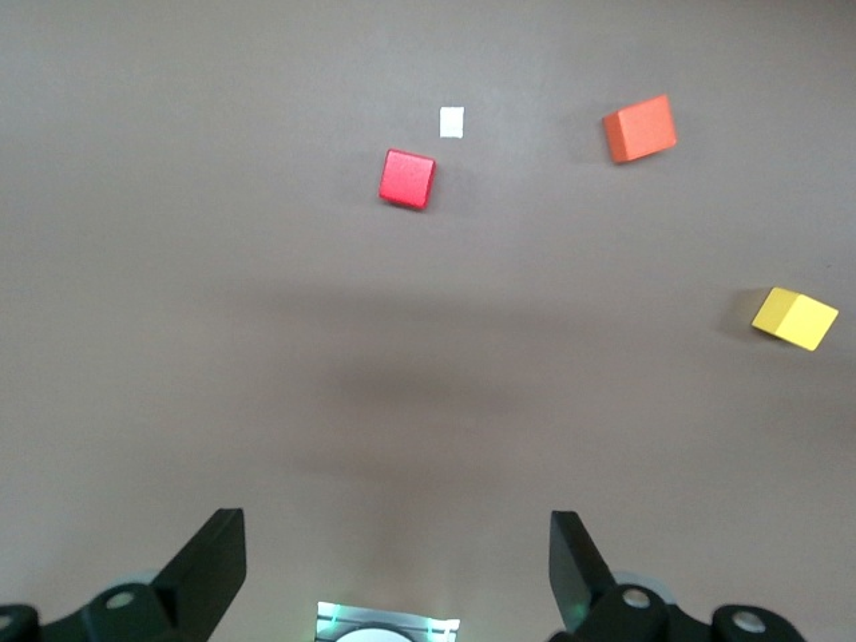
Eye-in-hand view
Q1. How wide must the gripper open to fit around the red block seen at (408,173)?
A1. 5.3 cm or so.

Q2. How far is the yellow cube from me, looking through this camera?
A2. Estimated at 56.4 cm.

